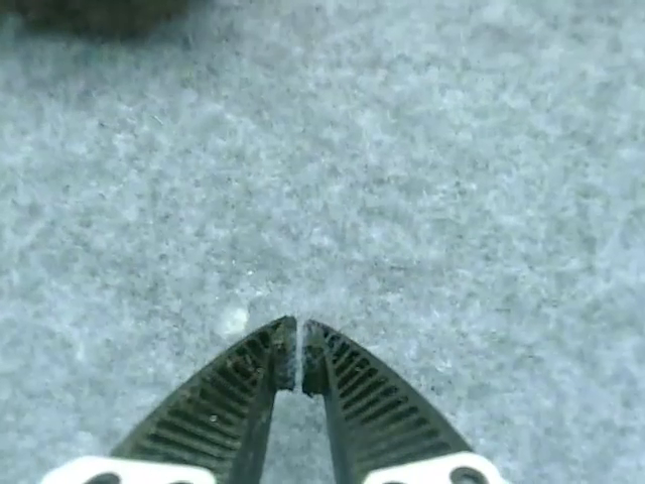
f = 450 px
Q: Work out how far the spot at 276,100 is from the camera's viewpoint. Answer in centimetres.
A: Close to 14.9 centimetres.
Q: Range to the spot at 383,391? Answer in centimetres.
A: Close to 9.7 centimetres.
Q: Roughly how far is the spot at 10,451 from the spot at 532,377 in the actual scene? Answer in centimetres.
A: Best guess: 15.7 centimetres.
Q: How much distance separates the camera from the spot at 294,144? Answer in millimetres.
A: Somewhere near 146 millimetres.
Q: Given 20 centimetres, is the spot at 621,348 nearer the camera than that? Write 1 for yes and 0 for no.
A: 1
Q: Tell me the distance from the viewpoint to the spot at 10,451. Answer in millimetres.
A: I'd say 136 millimetres.
